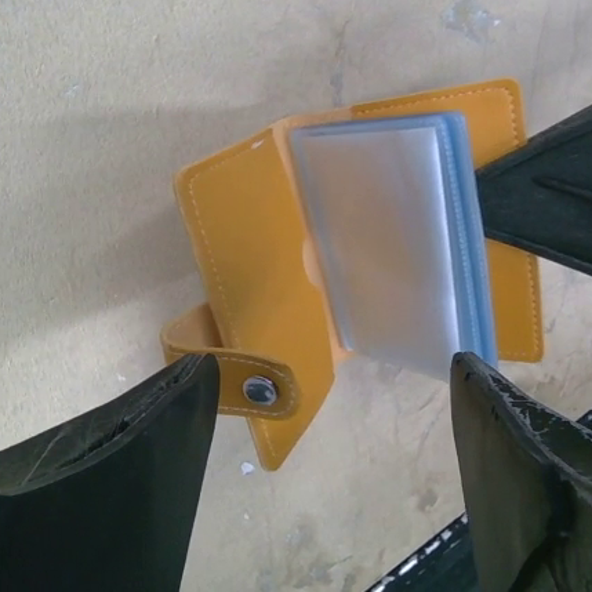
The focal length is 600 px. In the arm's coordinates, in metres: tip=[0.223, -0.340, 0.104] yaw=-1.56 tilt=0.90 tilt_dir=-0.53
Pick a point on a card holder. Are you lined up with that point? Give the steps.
Card holder: pixel (262, 326)
Where the gripper would land if lowered straight down: (261, 335)
Offset right in the image ≈ 0.001 m
Offset up in the image ≈ 0.003 m
Image right, in the arm's axes = (cos(yaw), sin(yaw)) = (cos(-1.56), sin(-1.56)) = (0.011, -1.000)
Image up, in the arm's axes = (-sin(yaw), cos(yaw)) = (1.000, 0.011)
Move = offset right · image right + offset up · image up = 0.001 · (0.011, -1.000) + 0.003 · (1.000, 0.011) = (0.003, -0.001) m
Target = tip + move = (0.223, -0.340) + (0.003, -0.001) = (0.226, -0.341) m
Length of the move = √(0.003² + (-0.001)²) = 0.003 m
Lined up (within 0.02 m)? 0.003 < 0.02, so yes
